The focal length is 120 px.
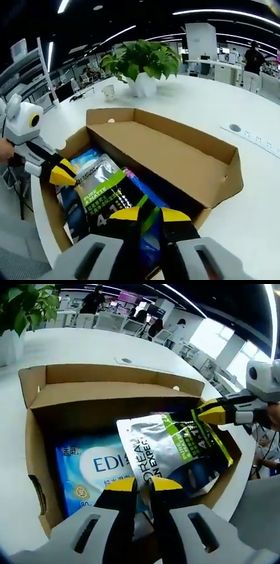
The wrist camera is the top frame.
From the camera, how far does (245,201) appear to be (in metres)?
0.140

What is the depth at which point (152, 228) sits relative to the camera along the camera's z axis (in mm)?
107

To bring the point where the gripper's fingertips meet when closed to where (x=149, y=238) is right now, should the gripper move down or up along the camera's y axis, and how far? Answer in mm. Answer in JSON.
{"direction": "down", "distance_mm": 40}

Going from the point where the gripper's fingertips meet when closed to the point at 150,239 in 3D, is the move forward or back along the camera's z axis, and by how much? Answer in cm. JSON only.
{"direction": "back", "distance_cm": 2.1}

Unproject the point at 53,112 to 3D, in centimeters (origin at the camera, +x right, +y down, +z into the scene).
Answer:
(-80.8, -27.0, 93.3)

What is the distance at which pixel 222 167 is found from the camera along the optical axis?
0.593ft

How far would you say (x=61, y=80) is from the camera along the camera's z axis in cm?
468.3

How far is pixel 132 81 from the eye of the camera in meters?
0.543

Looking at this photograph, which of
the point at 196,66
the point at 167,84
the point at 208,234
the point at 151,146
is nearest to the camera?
the point at 208,234

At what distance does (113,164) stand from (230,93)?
0.696 m

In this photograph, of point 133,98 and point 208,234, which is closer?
point 208,234

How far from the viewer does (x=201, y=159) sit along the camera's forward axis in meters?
0.198

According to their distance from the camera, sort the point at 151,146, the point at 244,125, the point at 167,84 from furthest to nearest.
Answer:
the point at 167,84 > the point at 244,125 > the point at 151,146

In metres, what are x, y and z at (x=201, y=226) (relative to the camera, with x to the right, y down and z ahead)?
(0.095, 0.135, 0.138)

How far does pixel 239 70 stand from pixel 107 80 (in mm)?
2830

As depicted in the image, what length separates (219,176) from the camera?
152mm

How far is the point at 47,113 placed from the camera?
1.029 m

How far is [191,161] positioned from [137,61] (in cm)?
46.0

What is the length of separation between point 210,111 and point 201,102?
8.4 cm

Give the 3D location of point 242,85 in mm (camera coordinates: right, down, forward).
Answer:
(2112, -1228, 1742)

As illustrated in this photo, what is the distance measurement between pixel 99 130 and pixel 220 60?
5.599 meters

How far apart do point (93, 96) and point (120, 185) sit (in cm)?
90.3

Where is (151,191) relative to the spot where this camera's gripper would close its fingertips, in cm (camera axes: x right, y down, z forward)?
(-0.5, 0.0, 2.4)

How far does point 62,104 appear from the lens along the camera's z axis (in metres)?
1.070

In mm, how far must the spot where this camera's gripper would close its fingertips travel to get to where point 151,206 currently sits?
12

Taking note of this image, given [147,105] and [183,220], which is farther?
[147,105]
